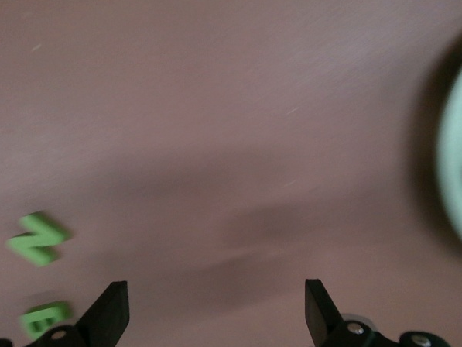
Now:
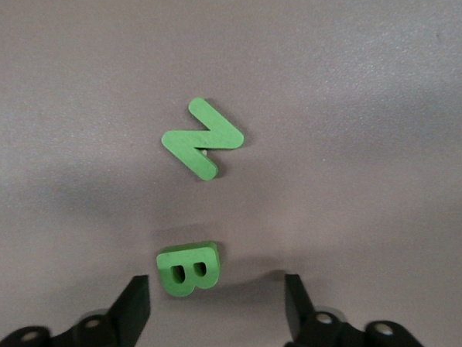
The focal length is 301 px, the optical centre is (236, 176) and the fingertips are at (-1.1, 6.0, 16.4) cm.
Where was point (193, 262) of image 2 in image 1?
[45, 318]
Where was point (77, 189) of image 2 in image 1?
out of view
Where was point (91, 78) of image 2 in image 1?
out of view
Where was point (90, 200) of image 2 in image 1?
out of view
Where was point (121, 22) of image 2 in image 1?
out of view
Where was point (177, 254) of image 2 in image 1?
[32, 314]
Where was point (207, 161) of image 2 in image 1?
[39, 255]
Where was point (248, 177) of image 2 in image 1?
[74, 258]
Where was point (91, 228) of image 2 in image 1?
out of view
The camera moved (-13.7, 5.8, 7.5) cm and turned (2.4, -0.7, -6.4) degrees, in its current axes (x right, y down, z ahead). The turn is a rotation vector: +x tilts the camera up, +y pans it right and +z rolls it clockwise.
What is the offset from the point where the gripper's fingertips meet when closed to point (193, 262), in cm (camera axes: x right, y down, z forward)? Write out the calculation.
In image 1: (45, 318)
Lens distortion: small
Corrected for the turn = (45, 318) rotated by (-2.4, 0.7, 6.4) degrees = (31, 310)
Parallax in x = 31 - 193 = -162 px
Pixels from centre = 31 - 236 = -205 px
Depth = (focal length * move right - pixels from centre * move ahead) / parallax = (301 * (-13.7) - (-205) * 7.5) / (-162) = (-4123.7 - (-1537.5)) / (-162) = -2586.2 / (-162) = 16.0 cm
Right of the camera = (x - centre x) * depth / focal length = (193 - 236) * 16.0 / 301 = -2.3 cm
Down from the camera = (y - centre y) * depth / focal length = (262 - 176) * 16.0 / 301 = 4.6 cm
From the fingertips = (right, down, depth) - fingertips = (-2.3, 4.6, 16.0) - (-1.1, 6.0, 16.4) = (-1.2, -1.4, -0.4) cm
Between the fingers? maybe
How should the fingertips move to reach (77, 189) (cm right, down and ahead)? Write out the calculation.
In image 1: out of view, so can't triangulate
Depth by eye ≈ 16.0 cm
Right of the camera = (x - centre x) * depth / focal length = (77 - 236) * 16.0 / 301 = -8.5 cm
Down from the camera = (y - centre y) * depth / focal length = (189 - 176) * 16.0 / 301 = 0.7 cm
From the fingertips = (right, down, depth) - fingertips = (-8.5, 0.7, 16.0) - (-1.1, 6.0, 16.4) = (-7.4, -5.3, -0.4) cm
Between the fingers? no
